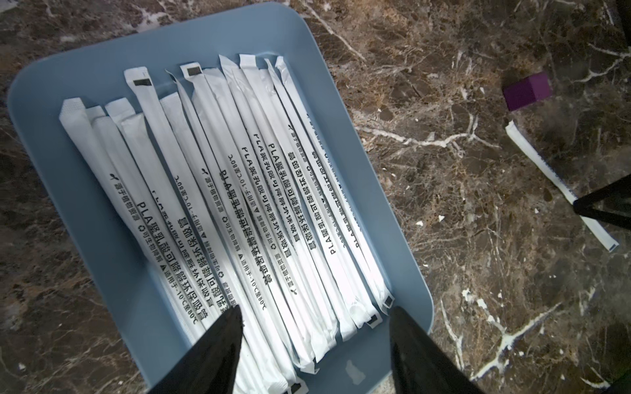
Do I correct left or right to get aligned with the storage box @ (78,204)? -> My answer: left.
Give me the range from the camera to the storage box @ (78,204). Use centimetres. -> I'd estimate 13.2 cm.
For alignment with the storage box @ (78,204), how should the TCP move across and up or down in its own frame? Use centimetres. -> The gripper should go 13.9 cm left and 2.2 cm up.
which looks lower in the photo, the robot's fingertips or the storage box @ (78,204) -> The robot's fingertips are lower in the photo.
